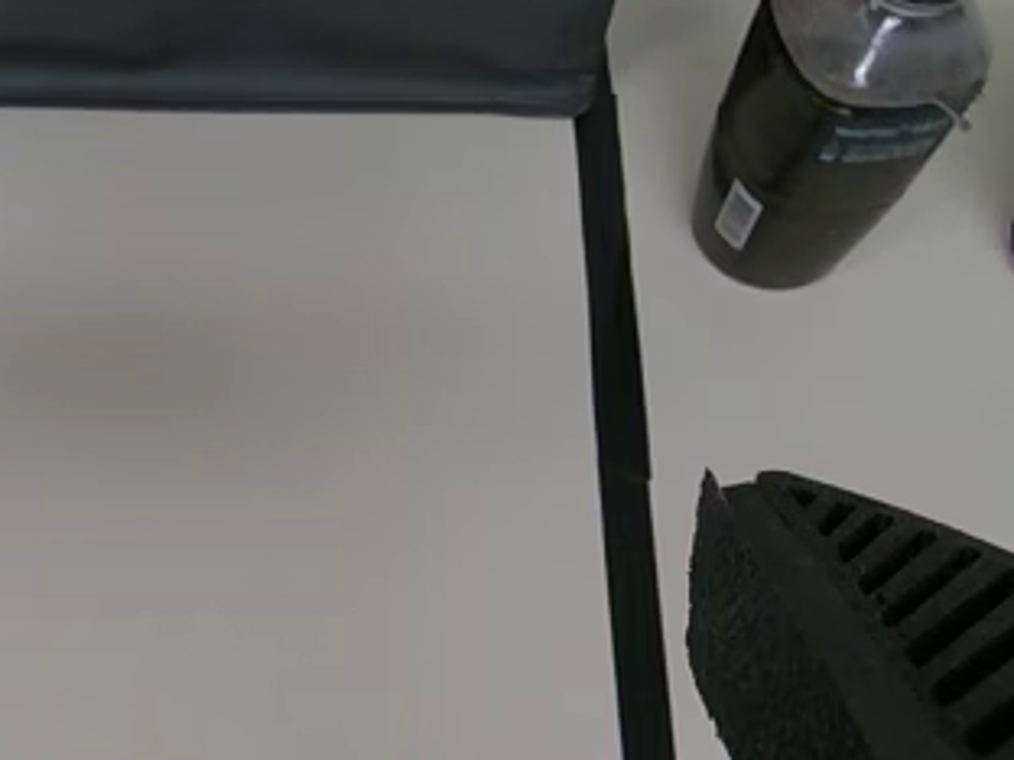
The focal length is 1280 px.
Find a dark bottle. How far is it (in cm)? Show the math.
Pixel: (859, 66)
Endpoints: (762, 6), (936, 143)
Apparent size = √((936 − 762)² + (143 − 6)²) = 221 px
Actual size ≈ 7.2 cm
Depth = focal length × actual size ÷ apparent size = 1280 × 7.2 ÷ 221 = 41.7 cm
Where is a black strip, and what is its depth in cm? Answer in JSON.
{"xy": [615, 326], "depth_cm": 50.1}
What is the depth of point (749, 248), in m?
0.485
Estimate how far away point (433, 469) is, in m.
0.474
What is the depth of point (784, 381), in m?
0.491
